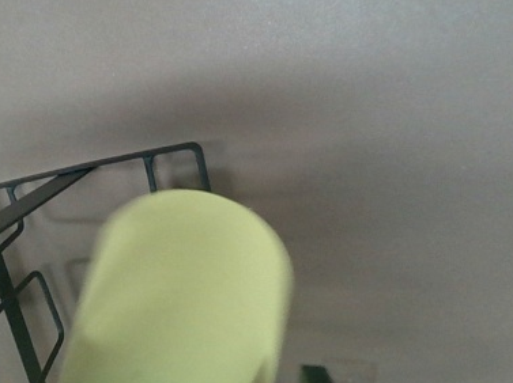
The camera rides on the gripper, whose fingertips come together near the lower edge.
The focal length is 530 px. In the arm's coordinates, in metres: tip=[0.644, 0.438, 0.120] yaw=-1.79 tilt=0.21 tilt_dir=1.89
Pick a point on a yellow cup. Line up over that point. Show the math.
Yellow cup: at (169, 333)
Going straight down, the gripper lands at: (152, 378)
Gap right in the picture ≈ 0.007 m
Gap up in the picture ≈ 0.020 m
Picture right, in the arm's axes = (cos(yaw), sin(yaw)) = (cos(-1.79), sin(-1.79)) = (-0.217, -0.976)
Picture up, in the arm's axes = (-sin(yaw), cos(yaw)) = (0.976, -0.217)
Move = gap right × picture right + gap up × picture up = 0.007 × (-0.217, -0.976) + 0.020 × (0.976, -0.217) = (0.018, -0.011) m
Target = tip + move = (0.644, 0.438) + (0.018, -0.011) = (0.662, 0.427) m
Length of the move = √(0.018² + (-0.011)²) = 0.021 m
Lined up before moving (within 0.02 m)? 0.021 ≥ 0.02, so no
